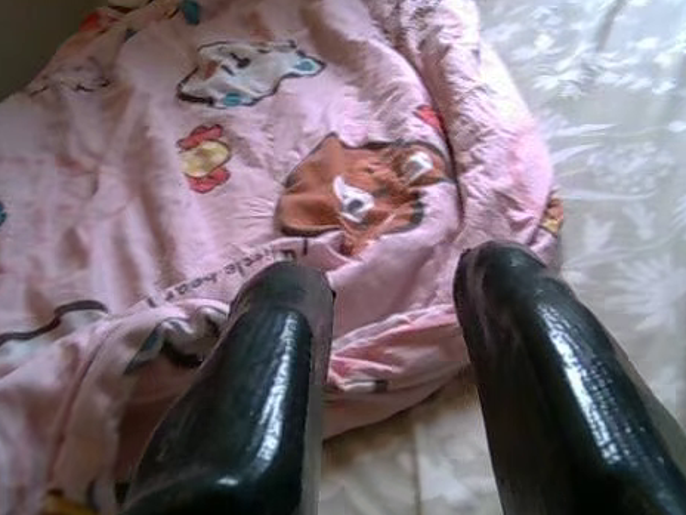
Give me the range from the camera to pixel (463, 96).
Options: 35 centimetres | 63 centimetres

63 centimetres

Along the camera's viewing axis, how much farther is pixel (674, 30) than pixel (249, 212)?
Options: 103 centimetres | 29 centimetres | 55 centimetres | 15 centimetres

15 centimetres

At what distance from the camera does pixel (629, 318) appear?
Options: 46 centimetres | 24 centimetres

46 centimetres

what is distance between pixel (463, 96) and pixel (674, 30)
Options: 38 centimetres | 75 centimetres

38 centimetres

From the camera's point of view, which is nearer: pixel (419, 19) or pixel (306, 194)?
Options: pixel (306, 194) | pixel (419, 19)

pixel (306, 194)

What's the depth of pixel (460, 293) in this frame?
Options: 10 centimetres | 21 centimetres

10 centimetres

